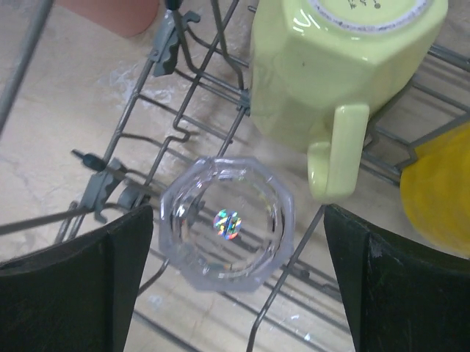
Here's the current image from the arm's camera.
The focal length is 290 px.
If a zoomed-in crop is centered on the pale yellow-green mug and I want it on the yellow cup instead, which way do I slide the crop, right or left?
right
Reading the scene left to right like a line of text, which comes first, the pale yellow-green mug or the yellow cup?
the pale yellow-green mug
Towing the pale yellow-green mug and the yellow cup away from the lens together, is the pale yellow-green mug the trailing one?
yes
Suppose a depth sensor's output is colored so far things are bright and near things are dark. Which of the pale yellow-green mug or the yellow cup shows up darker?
the pale yellow-green mug
